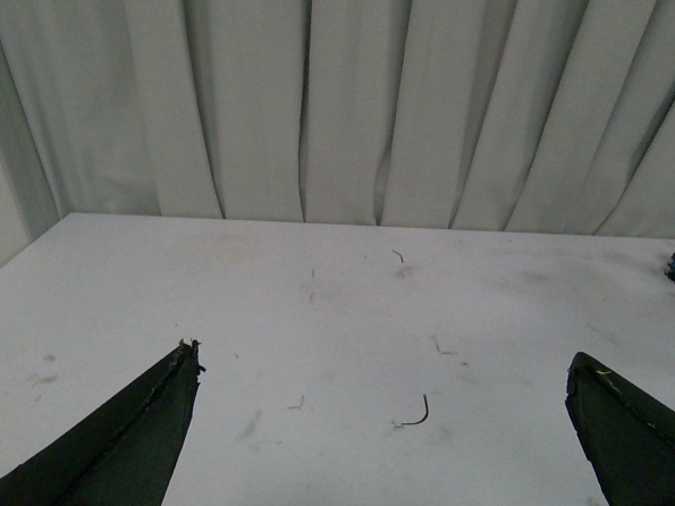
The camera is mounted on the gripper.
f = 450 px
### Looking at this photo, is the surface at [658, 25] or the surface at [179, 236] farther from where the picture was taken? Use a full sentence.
Between the surface at [658, 25] and the surface at [179, 236], the more distant from the lens is the surface at [179, 236].

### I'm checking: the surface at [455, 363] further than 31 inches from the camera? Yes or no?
no

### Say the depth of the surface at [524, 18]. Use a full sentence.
Measured from the camera, the surface at [524, 18] is 20.1 inches away.

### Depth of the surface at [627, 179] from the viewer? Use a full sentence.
The scene depth at the surface at [627, 179] is 25.3 inches.

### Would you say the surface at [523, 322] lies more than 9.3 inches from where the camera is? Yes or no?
yes

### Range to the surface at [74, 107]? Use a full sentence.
Relative to the camera, the surface at [74, 107] sits at a depth of 23.4 inches.

